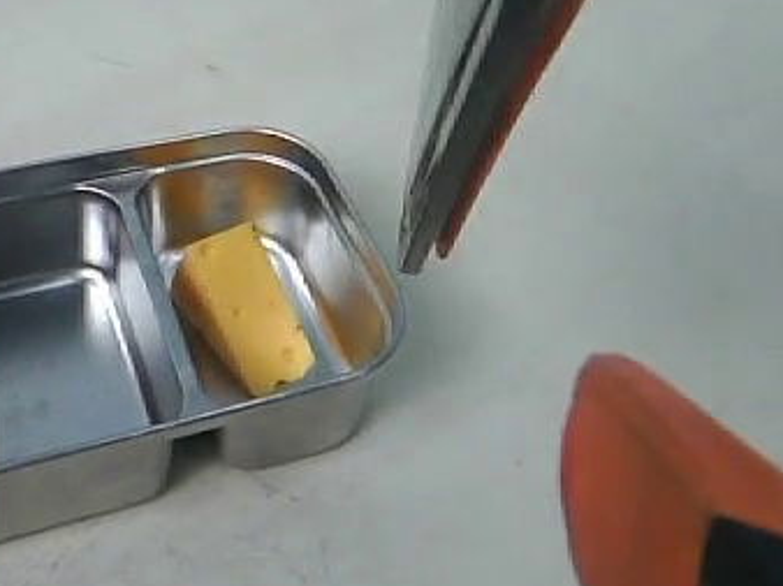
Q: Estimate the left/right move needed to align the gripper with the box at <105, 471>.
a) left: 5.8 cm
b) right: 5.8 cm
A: a
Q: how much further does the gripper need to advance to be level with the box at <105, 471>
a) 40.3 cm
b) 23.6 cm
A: b
